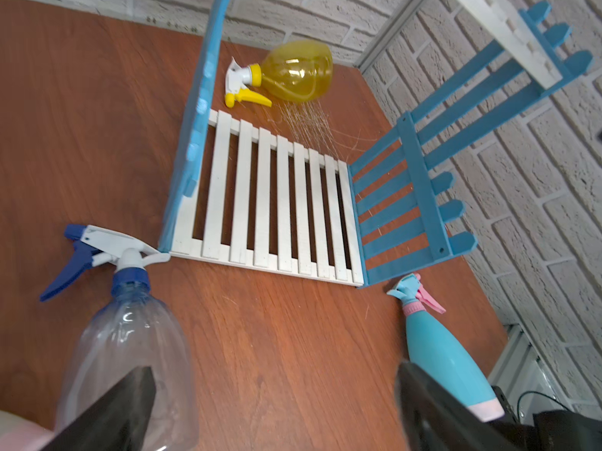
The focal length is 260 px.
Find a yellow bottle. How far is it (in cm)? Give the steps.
Location: (297, 73)
Endpoints: (225, 78), (333, 68)
Span in pixels = √((333 − 225)² + (78 − 68)²) = 108 px
Physical span ≈ 20.0 cm
Depth = focal length × physical span / span in pixels = 260 × 20.0 / 108 = 48.1 cm
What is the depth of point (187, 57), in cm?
41.2
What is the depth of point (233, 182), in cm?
35.8
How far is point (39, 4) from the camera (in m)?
0.329
